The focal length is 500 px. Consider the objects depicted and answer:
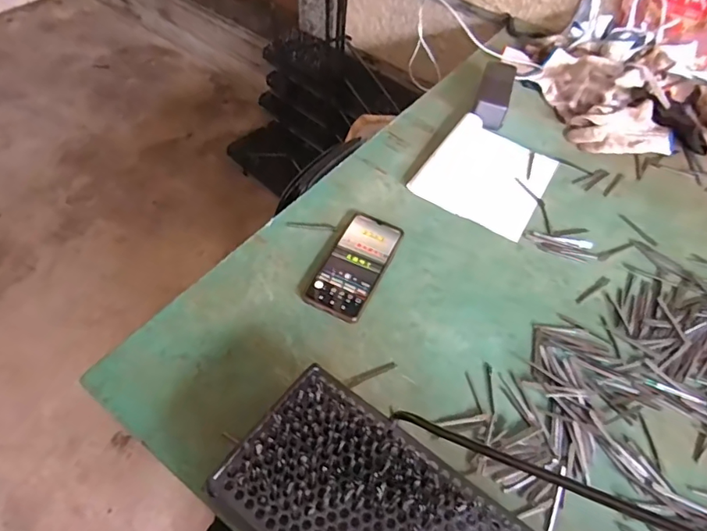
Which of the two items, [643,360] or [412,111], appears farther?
[412,111]

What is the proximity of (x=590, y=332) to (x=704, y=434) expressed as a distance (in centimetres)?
15.7

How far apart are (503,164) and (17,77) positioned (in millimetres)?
1878

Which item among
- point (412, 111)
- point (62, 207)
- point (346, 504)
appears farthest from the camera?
point (62, 207)

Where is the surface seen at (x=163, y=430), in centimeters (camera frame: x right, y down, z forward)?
(-19.2, 16.7, 50.8)

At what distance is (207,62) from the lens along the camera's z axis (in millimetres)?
2009

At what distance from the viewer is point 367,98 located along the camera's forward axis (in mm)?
1289

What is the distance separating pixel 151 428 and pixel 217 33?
178.2 cm

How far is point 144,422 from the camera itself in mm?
512

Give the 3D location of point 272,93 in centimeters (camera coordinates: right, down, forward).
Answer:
(-25.1, -53.4, 155.9)

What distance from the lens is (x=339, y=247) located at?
0.667 m

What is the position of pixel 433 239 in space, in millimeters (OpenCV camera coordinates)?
(111, -36, 698)

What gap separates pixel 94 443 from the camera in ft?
3.533

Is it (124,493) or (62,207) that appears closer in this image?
(124,493)

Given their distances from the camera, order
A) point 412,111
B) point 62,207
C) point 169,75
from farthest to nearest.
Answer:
point 169,75 → point 62,207 → point 412,111

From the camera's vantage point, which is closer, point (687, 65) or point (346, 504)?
point (346, 504)

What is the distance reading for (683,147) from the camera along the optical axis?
86.3 cm

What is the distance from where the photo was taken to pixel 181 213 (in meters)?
1.533

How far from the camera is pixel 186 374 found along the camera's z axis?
550mm

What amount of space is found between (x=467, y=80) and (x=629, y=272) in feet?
1.457

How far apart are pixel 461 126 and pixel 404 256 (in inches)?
11.31

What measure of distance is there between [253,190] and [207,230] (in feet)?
0.681

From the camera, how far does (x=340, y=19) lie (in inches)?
45.63
